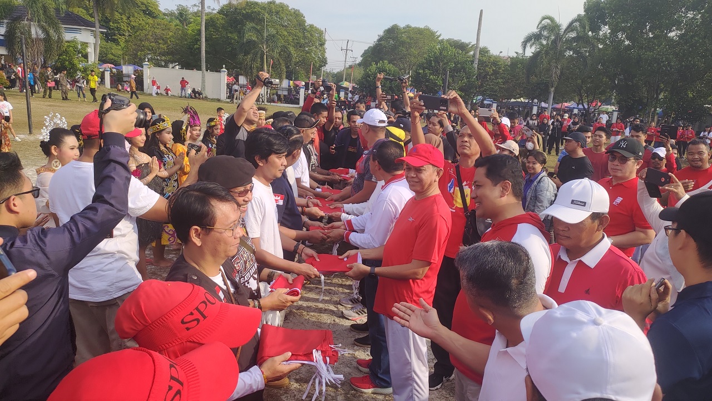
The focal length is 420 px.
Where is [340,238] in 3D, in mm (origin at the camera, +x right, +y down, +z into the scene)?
(-154, 383, 4246)

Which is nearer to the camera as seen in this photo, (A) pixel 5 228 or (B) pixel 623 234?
(A) pixel 5 228

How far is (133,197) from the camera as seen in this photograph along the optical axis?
2918mm

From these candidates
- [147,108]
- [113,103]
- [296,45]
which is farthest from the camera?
[296,45]

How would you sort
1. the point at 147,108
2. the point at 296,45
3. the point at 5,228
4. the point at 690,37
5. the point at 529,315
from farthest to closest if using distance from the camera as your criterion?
the point at 296,45, the point at 690,37, the point at 147,108, the point at 5,228, the point at 529,315

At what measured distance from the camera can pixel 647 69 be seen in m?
27.7

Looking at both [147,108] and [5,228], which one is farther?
[147,108]

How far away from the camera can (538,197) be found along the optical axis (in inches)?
197

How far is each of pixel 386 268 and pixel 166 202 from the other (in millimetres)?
1737

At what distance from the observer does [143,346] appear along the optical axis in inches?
59.3

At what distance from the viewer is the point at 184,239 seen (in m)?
2.06

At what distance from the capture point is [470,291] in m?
1.89

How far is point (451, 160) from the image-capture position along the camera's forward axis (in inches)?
283

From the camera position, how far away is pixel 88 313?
9.96 feet

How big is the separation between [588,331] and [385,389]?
2.74 metres

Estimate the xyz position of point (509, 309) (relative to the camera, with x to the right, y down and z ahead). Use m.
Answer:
(0.65, 0.46, 1.78)

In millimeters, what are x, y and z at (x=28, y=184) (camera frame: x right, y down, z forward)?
(-1569, -79, 2021)

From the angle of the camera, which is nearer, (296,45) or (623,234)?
(623,234)

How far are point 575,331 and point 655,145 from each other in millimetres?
14817

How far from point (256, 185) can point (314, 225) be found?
6.28 ft

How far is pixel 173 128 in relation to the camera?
6566mm

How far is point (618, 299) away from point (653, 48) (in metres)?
32.7

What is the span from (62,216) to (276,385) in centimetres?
209
